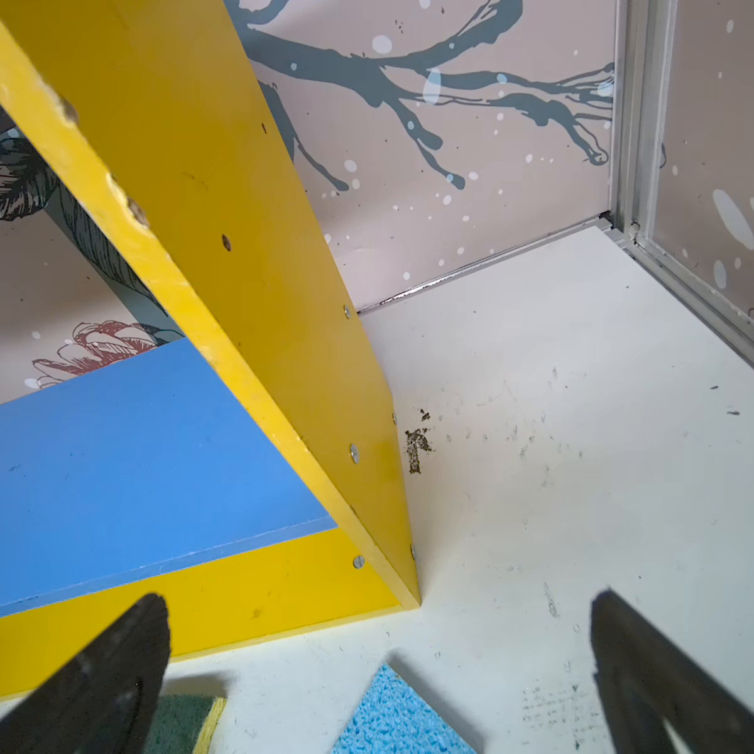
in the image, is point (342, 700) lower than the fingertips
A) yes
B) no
A
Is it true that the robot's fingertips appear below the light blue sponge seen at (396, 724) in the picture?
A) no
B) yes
A
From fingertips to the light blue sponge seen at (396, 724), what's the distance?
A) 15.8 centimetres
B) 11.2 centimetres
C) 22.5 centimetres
C
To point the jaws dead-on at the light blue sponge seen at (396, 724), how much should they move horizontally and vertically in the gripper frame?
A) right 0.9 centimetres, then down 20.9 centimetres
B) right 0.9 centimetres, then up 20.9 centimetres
A
